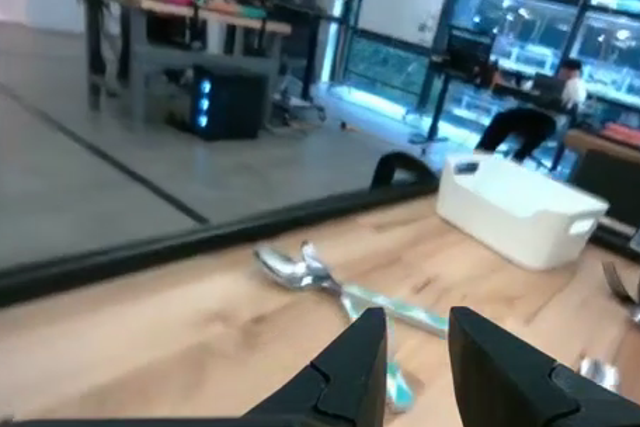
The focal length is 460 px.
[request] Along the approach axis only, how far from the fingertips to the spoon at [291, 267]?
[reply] 26.6cm
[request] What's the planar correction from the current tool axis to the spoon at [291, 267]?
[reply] left by 8.4cm, then down by 9.3cm
